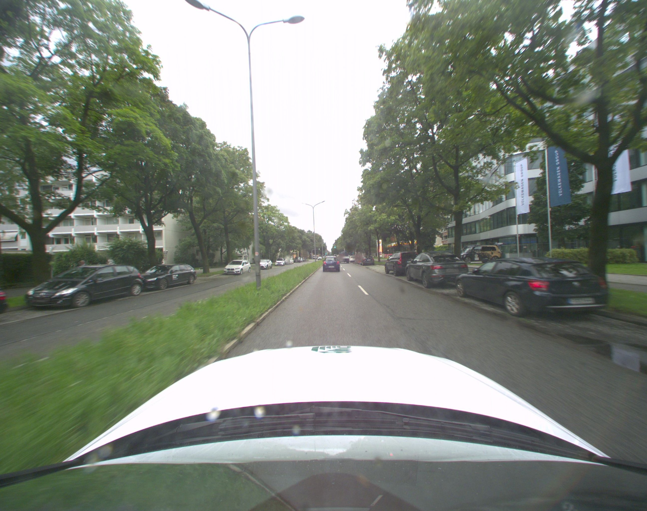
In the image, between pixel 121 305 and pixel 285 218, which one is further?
pixel 285 218

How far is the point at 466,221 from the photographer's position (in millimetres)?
45250

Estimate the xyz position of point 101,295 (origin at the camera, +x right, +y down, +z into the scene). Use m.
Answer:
(-9.59, 1.74, 10.23)

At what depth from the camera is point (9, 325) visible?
278 inches

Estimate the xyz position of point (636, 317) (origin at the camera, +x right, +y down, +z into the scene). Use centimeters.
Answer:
(659, 133, 517)

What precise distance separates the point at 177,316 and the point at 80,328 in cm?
288

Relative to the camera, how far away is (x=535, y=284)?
5621mm

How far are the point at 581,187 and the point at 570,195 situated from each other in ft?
5.68

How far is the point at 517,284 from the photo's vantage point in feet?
19.4

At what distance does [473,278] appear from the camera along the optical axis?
310 inches

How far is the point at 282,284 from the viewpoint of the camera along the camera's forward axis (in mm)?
9612

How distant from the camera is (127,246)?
24987 mm

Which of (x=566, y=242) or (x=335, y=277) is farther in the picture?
(x=566, y=242)

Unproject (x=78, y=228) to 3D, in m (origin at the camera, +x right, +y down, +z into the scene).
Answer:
(-37.40, -3.71, 36.22)

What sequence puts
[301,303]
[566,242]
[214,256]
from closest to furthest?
[301,303] < [566,242] < [214,256]

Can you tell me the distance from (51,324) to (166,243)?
3419cm

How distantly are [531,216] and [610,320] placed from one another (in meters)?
22.3

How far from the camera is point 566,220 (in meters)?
23.0

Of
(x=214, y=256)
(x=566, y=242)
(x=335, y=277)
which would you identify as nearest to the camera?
(x=335, y=277)

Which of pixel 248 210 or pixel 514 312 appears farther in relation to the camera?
pixel 248 210

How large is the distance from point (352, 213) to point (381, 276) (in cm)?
2973

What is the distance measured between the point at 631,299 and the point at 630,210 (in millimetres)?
23300

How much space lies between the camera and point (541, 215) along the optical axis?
922 inches
